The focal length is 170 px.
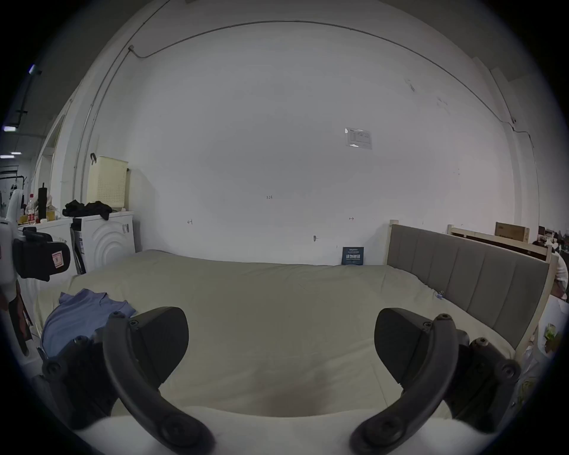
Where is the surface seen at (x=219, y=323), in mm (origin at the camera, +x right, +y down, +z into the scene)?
(-217, 319, 477)

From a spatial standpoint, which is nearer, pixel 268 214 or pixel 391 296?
pixel 391 296

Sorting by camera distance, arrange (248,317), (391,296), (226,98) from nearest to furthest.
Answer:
(248,317), (391,296), (226,98)

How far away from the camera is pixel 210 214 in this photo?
1.194 m

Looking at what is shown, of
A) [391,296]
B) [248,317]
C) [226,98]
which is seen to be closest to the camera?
[248,317]

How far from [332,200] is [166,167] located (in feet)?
4.581

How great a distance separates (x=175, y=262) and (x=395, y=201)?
5.607ft

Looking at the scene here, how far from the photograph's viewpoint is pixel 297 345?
41.1 cm

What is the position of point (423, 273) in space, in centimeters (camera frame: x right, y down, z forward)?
(74.8, 24.4, 68.3)

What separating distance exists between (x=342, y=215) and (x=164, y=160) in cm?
155.0

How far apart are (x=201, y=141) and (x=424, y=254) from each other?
1711mm

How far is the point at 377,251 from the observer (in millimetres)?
1201

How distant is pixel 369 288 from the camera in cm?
75.1

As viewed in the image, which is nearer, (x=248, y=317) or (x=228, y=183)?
(x=248, y=317)

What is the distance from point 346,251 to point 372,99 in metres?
1.339

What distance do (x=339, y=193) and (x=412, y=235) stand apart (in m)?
0.585

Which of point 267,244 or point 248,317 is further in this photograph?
point 267,244

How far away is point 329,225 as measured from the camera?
1.188 meters

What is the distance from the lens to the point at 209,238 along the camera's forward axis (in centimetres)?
121.2

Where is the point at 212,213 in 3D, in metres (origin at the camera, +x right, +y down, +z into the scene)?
(-0.540, -0.107, 1.194)

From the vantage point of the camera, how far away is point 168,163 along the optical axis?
1.157 m

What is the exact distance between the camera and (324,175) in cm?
115.1

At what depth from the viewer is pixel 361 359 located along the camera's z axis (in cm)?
33.6
